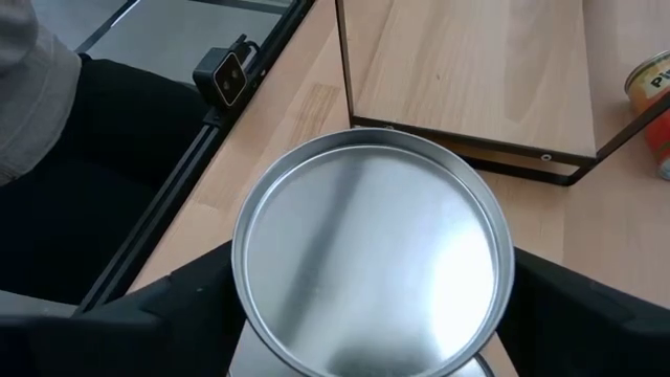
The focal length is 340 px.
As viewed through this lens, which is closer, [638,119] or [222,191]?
[638,119]

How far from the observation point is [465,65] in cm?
32.5

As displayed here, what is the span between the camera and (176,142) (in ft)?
1.412

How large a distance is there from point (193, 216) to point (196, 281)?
26.8 cm

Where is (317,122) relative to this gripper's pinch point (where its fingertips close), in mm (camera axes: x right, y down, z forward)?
(-30, -87, 252)

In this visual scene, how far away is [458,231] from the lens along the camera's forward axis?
0.087 metres

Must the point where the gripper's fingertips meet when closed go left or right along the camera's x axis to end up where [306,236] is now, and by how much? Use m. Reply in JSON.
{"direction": "left", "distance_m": 0.018}

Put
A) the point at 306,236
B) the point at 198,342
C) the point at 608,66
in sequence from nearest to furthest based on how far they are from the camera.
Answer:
the point at 198,342, the point at 306,236, the point at 608,66

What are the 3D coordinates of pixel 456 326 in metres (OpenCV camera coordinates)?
(0.027, 0.031, 0.076)

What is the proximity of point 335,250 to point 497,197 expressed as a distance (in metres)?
0.256

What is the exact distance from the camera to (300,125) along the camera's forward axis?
1.184ft

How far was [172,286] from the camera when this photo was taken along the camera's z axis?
0.214 ft

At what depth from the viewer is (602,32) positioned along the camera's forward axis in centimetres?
39.6

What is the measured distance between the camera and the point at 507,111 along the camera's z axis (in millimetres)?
291

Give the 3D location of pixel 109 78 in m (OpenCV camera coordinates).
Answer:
(-0.306, -0.147, 0.453)

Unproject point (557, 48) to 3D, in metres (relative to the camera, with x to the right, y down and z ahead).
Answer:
(0.216, -0.134, 0.325)

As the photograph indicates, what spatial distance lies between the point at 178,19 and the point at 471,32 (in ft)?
6.833

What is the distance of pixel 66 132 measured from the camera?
0.433 meters

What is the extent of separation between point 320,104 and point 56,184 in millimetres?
343

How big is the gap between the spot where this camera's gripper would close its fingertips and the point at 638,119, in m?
0.228

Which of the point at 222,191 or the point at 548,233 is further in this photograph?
the point at 222,191

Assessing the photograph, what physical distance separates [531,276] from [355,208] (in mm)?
45

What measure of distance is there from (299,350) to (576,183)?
320 mm

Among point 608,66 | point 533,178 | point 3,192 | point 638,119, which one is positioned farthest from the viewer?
point 3,192

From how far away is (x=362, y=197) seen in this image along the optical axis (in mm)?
95

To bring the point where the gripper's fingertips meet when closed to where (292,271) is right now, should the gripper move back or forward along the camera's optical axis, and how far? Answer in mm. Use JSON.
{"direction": "back", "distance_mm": 23}
